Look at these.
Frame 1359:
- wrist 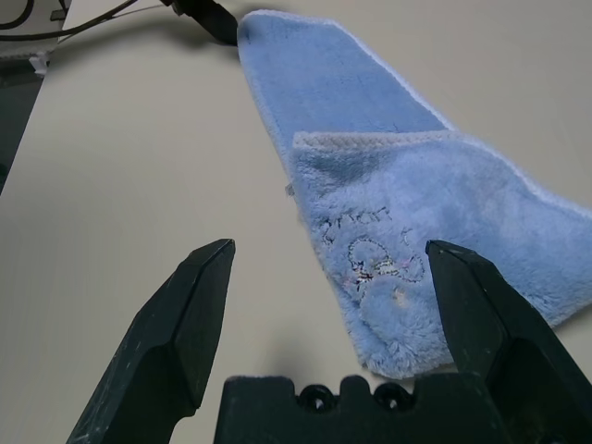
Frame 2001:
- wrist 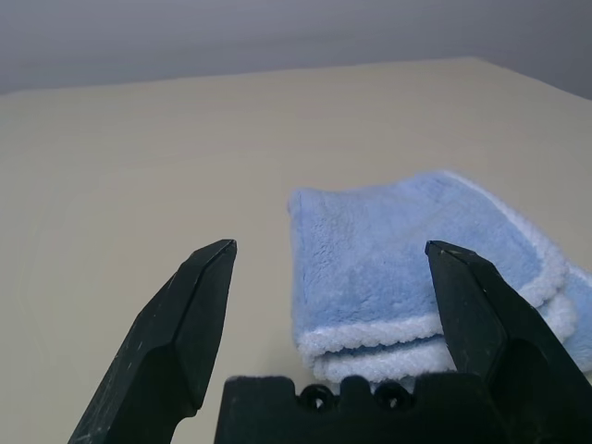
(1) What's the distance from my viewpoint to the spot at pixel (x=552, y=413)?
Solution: 6.5cm.
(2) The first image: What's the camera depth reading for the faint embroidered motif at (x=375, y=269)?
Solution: 15.4cm.
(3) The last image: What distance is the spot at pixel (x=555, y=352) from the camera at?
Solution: 7.0cm.
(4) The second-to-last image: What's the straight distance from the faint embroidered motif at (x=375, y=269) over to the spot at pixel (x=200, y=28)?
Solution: 31.9cm.
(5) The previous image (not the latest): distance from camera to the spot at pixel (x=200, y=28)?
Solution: 35.7cm.
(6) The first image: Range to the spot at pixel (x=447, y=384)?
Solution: 6.2cm.
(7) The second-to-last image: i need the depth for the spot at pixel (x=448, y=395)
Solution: 6.0cm.
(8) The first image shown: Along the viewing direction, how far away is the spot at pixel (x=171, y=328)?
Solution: 7.6cm.
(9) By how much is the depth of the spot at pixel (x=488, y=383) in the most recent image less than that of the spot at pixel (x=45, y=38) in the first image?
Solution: 26.0cm.
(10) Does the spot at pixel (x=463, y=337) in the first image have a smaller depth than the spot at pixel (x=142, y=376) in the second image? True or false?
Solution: False.
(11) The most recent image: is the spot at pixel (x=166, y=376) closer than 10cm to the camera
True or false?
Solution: True.
